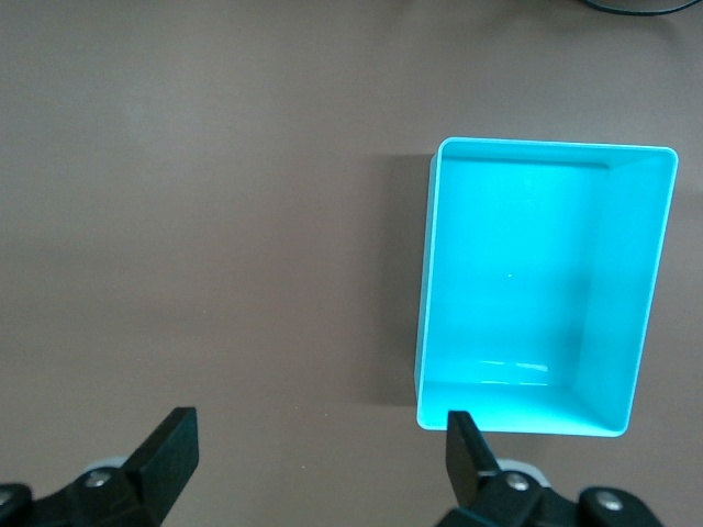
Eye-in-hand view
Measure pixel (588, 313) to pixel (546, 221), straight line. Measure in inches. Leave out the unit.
5.4

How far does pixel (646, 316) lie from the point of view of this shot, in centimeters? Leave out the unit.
44.6

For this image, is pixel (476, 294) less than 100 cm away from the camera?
Yes

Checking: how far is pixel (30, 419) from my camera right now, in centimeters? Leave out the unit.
59.6

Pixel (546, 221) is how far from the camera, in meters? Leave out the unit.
0.530

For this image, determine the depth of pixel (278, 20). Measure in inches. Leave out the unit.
19.3

